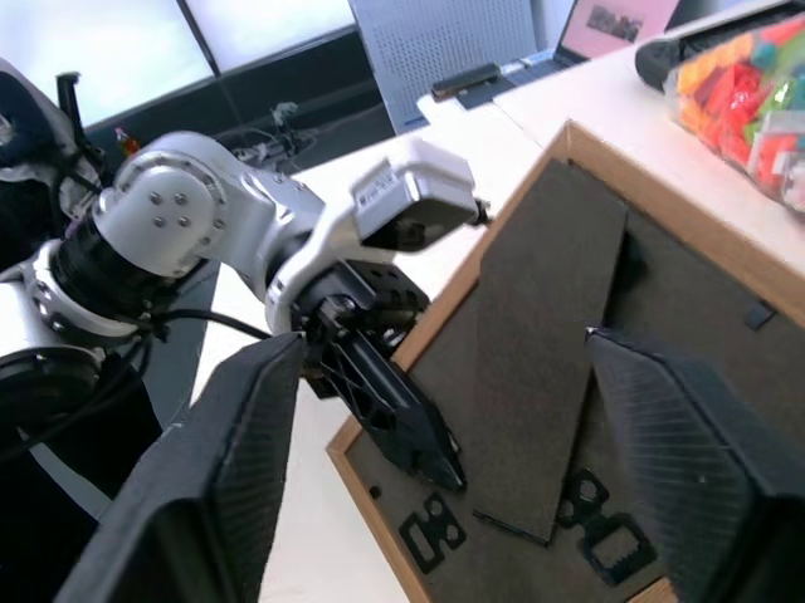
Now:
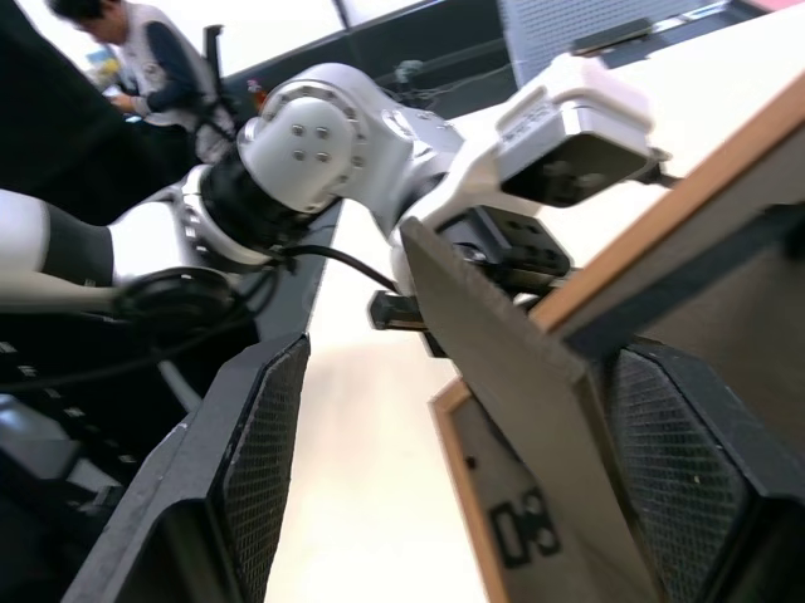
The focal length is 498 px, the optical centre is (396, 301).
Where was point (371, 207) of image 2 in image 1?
[238, 267]
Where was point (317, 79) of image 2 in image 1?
[170, 149]
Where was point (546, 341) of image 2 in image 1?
moved
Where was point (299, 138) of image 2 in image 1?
[157, 206]
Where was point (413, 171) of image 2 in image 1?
[277, 231]
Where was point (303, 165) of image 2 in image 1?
[164, 231]
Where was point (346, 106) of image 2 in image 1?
[202, 173]
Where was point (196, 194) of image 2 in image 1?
[47, 269]
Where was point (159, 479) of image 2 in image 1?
on the gripper
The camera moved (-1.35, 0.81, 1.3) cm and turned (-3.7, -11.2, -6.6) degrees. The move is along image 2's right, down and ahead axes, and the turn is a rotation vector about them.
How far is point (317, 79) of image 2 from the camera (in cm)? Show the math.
Same point in image 1: (170, 149)
Lens distortion: small
Without the rotation = (170, 149) rotated by (3.7, 11.2, 6.6) degrees = (295, 105)
Shift in y = 105 − 79 = 26 px
Pixels from centre = 105 − 301 = -196 px
Depth = (focal length × move down − pixels from centre × move ahead) / shift = (498 × 0.81 − (-196) × 1.3) / 26 = (403.38 − (-254.8)) / 26 = 658.18 / 26 = 25.3 cm
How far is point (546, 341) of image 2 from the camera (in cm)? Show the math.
Same point in image 1: it moved, so can't triangulate
Estimated depth ≈ 8.6 cm
